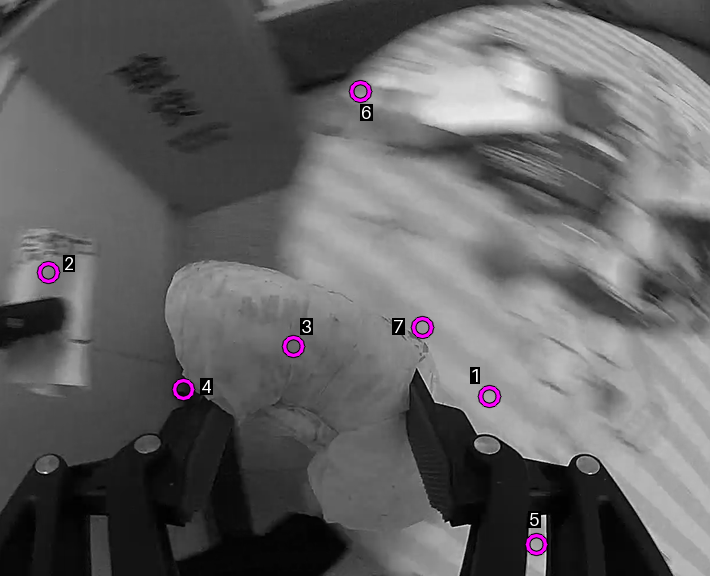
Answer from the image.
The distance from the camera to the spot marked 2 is 0.141m.
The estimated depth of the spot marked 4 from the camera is 0.892m.
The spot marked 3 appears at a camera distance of 0.092m.
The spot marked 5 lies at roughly 0.141m from the camera.
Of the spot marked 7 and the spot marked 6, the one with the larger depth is the spot marked 6.
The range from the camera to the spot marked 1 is 0.171m.
